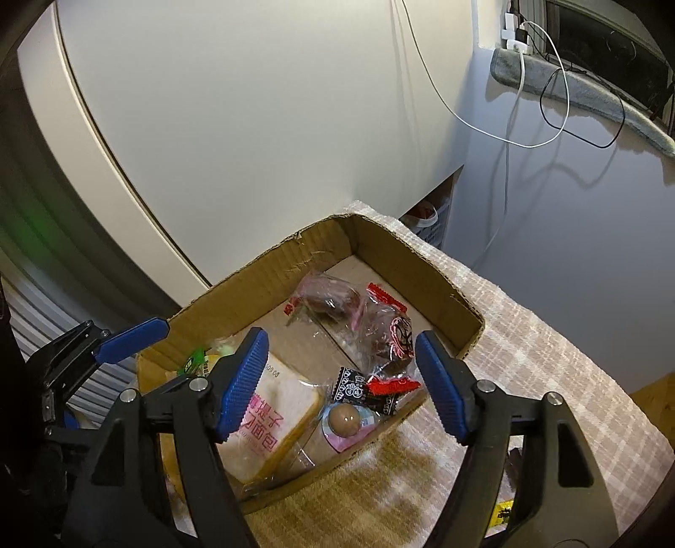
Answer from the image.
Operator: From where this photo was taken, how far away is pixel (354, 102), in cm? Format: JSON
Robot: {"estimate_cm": 27.2}
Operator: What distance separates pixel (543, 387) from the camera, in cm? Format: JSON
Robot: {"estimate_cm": 16.3}
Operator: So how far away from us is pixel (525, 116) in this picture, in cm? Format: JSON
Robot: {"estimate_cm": 36.9}
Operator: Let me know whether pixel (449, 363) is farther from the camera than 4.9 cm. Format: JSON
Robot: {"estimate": true}
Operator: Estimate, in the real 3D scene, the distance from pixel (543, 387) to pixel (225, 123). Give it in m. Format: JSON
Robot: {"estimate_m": 0.375}
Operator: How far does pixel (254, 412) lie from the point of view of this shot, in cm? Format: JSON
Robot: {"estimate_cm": 16.0}
